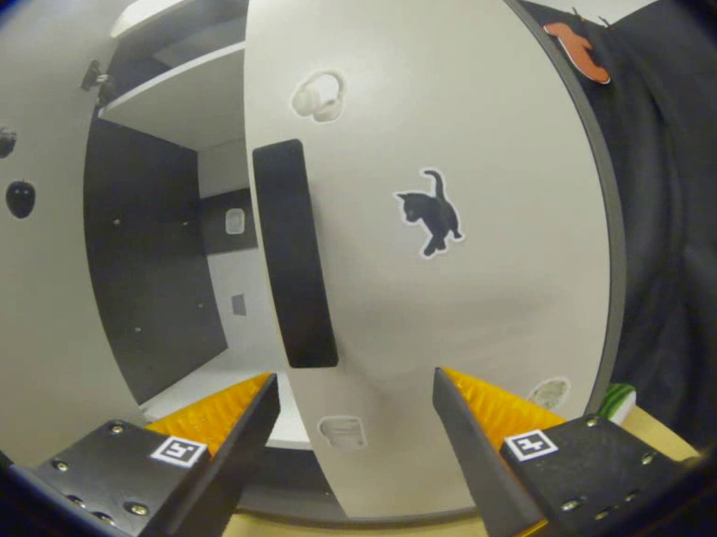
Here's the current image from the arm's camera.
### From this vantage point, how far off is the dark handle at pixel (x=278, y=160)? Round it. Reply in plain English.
From the viewpoint of this photo, the dark handle at pixel (x=278, y=160) is 6 inches away.

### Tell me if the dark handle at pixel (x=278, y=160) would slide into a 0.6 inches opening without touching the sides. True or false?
false

